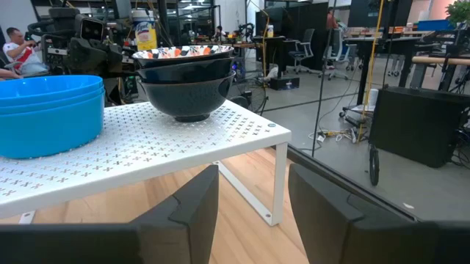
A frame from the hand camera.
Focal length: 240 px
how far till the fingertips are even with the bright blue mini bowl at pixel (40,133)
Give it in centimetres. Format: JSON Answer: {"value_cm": 9.9}
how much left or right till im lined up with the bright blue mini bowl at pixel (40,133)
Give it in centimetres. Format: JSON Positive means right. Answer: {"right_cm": -18.1}
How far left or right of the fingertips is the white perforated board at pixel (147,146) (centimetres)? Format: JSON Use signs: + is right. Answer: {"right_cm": -9.7}
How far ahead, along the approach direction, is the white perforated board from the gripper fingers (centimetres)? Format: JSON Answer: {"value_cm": 12.5}
